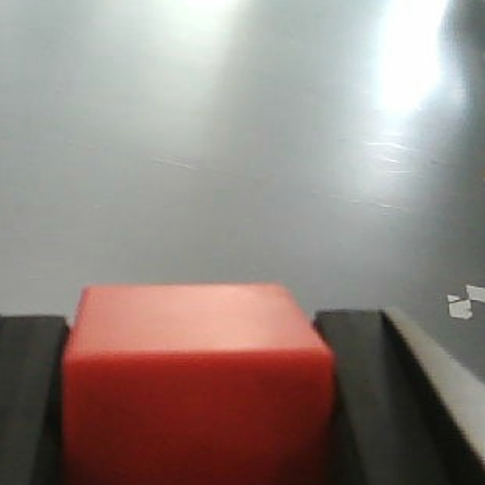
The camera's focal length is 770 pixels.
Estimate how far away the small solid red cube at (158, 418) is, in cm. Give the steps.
True size ≈ 3.2 cm
Opposite edges: (64, 418), (330, 418)
Size in pixels = 330 - 64 = 266 px
Depth = focal length · true size / size in pixels = 770 · 3.2 / 266 = 9.3 cm
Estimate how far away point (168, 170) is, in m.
1.981
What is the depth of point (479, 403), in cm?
8.7
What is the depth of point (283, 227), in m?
1.831
